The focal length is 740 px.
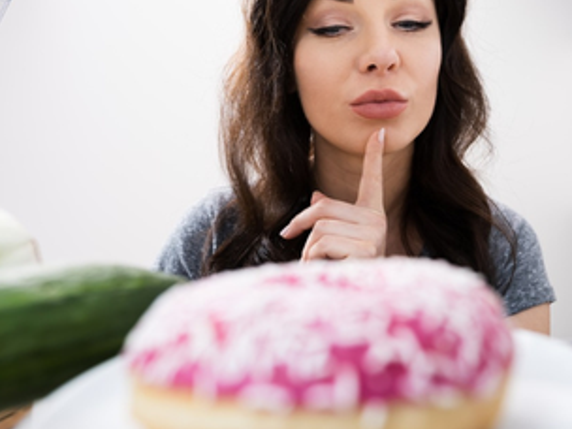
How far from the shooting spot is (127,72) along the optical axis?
3.65 m

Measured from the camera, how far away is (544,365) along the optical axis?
0.98 ft

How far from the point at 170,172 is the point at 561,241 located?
6.37ft

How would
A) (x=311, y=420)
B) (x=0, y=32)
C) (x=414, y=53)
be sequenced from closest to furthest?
(x=311, y=420)
(x=414, y=53)
(x=0, y=32)

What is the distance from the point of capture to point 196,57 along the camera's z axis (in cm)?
363

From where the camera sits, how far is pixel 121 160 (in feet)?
12.0

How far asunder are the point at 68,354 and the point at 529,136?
3.61 m

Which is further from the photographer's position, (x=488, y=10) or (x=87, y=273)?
(x=488, y=10)

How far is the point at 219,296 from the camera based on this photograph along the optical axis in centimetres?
28

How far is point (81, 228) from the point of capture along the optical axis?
3646 mm

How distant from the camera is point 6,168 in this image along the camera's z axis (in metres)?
3.64

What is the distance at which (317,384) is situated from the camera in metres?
0.24

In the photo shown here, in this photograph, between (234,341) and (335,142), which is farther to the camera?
(335,142)

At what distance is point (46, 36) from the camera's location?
362cm

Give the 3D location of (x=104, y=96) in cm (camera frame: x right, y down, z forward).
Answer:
(-88, -57, 364)

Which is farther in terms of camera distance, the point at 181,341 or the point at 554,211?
the point at 554,211

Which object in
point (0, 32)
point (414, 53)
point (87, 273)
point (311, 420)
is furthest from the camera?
point (0, 32)

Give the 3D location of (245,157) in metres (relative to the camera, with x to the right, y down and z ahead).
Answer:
(-0.08, -0.11, 1.42)

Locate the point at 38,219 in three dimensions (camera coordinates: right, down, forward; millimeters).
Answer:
(-1177, 19, 3636)

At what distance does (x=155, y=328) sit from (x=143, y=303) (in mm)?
50

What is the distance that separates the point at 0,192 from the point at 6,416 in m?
1.56

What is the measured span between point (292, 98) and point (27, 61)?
264 cm

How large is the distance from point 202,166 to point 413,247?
2357 millimetres
